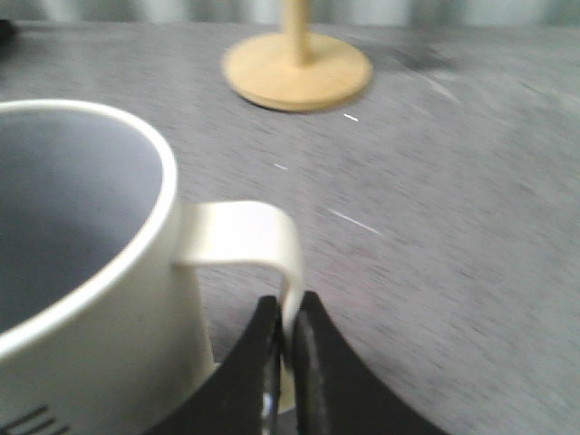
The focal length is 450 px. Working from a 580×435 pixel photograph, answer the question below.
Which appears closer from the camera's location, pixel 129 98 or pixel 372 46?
pixel 129 98

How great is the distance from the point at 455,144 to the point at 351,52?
14.8 cm

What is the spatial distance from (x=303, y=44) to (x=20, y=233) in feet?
1.015

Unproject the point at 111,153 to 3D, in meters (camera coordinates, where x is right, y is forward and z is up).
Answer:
(-0.044, 0.111, 0.013)

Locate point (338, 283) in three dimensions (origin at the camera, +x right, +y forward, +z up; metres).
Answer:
(0.027, 0.232, -0.040)

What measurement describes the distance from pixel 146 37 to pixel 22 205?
0.420 meters

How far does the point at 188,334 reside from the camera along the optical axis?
10.5 cm

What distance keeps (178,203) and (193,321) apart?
32 mm

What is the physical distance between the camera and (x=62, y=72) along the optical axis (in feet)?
1.406

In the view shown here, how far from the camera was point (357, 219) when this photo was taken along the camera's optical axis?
0.266m

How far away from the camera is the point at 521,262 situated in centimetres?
23.9

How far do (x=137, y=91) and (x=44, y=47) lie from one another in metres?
0.158

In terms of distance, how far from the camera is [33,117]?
10.7 centimetres

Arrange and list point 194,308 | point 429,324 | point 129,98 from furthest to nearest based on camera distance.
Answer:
point 129,98 > point 429,324 > point 194,308

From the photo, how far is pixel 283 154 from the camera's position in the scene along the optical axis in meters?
0.318

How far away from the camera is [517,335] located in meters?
0.207

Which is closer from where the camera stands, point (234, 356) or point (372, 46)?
point (234, 356)

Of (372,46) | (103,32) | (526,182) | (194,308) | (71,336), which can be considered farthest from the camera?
(103,32)

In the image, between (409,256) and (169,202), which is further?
(409,256)

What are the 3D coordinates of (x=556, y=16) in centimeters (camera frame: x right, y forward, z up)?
(29.0, 48.3, 20.5)

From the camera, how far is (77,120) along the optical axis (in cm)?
10.8

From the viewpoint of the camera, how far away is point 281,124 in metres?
0.348

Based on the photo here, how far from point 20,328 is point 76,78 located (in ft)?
1.348
